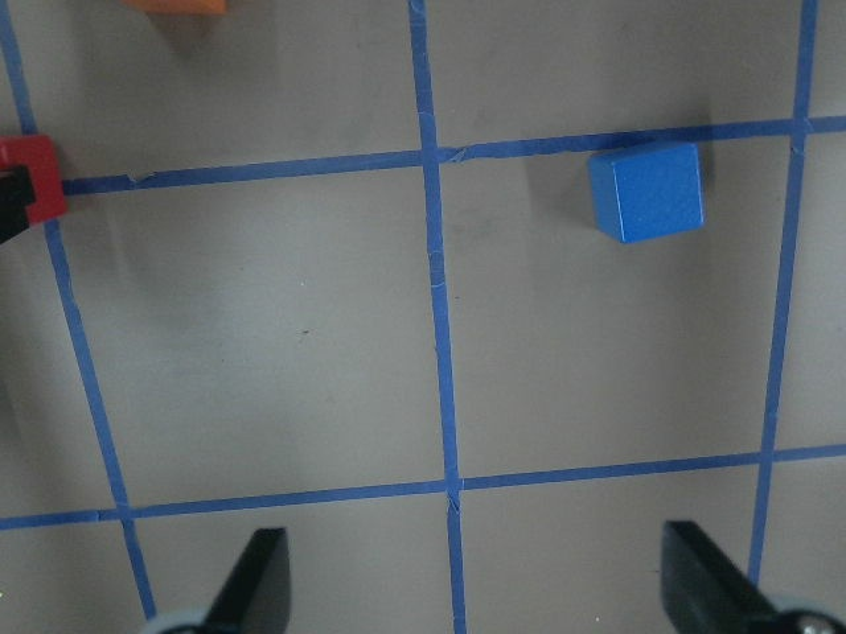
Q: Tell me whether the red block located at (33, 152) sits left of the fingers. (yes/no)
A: yes
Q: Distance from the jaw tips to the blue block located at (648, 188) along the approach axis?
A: 203 millimetres
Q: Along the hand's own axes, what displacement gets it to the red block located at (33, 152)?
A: left: 242 millimetres; up: 131 millimetres; forward: 212 millimetres
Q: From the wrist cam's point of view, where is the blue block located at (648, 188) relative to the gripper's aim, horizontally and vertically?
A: right: 114 millimetres; up: 109 millimetres
